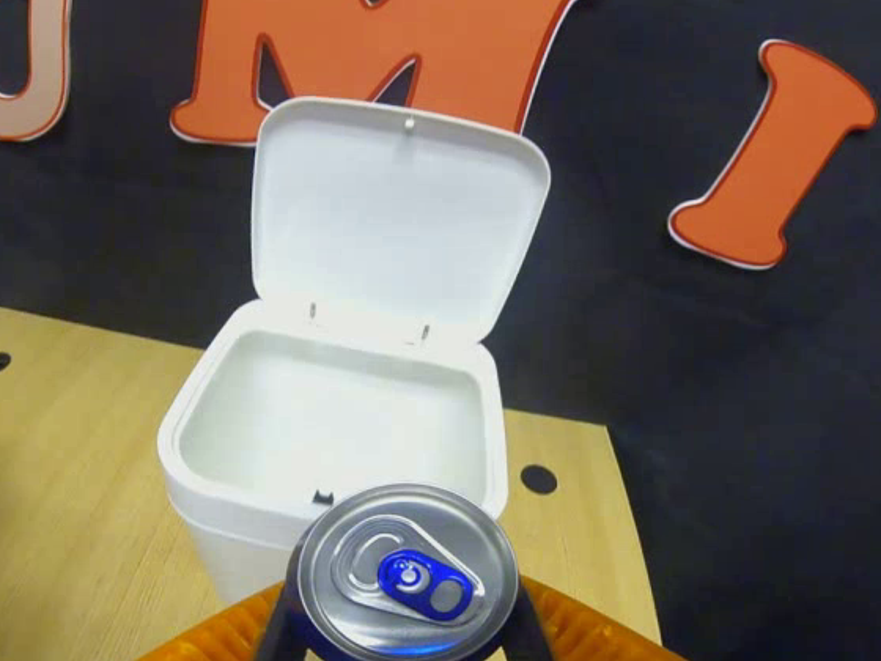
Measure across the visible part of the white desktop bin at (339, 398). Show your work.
Physical size ≈ 20.7 cm
Edge pixels: (214, 341), (495, 378)
Size in the image = √((495 − 214)² + (378 − 341)²) = 283 px
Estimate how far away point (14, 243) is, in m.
0.503
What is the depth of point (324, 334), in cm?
37.6
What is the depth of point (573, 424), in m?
0.691
